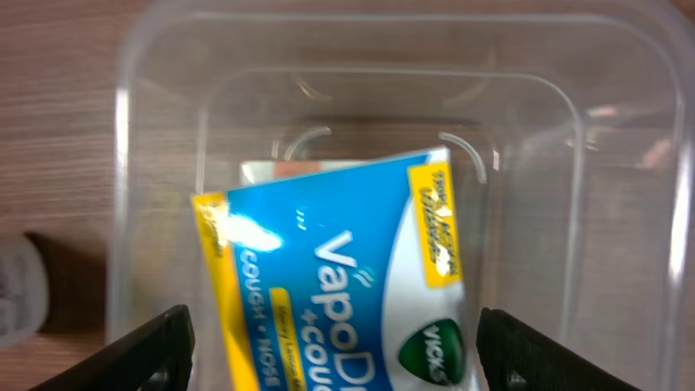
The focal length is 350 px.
the container at (539, 83) offset from fingertips: Right by 94 millimetres, up by 50 millimetres and forward by 106 millimetres
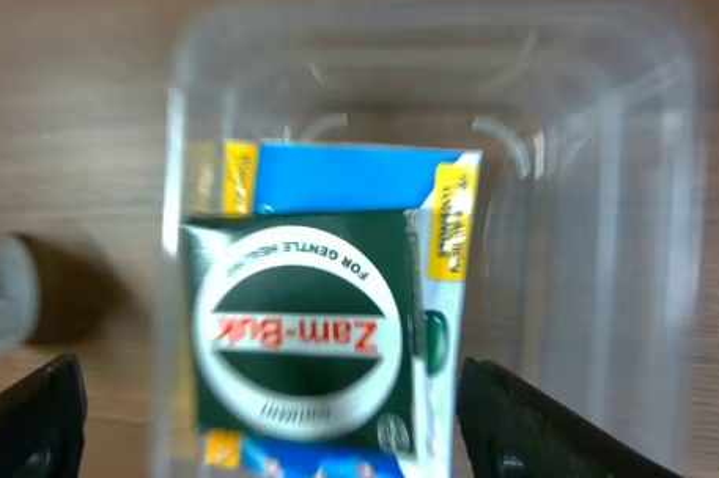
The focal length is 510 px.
the container at (538, 76) offset from fingertips: Right by 108 millimetres, up by 26 millimetres and forward by 148 millimetres
